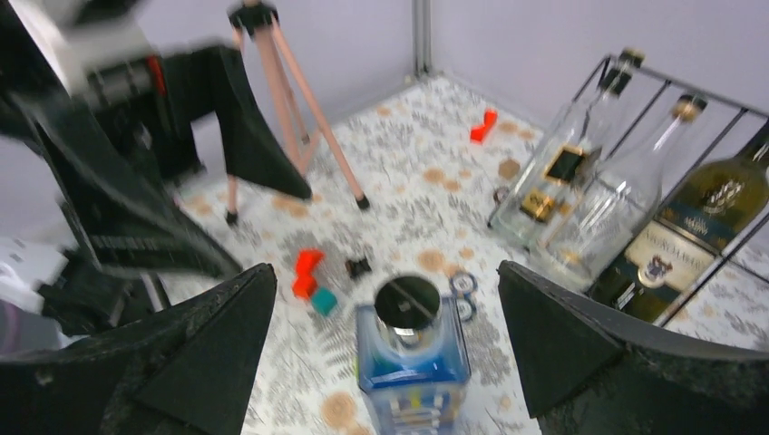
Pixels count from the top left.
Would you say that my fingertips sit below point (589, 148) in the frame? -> Yes.
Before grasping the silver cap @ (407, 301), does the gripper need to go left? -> No.
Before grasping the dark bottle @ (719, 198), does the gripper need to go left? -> No.
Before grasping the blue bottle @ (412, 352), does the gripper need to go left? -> No.
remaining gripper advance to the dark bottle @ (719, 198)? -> 19.8 cm.
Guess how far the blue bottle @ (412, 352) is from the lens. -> 20.4 cm.
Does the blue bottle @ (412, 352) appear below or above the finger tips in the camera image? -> Below.
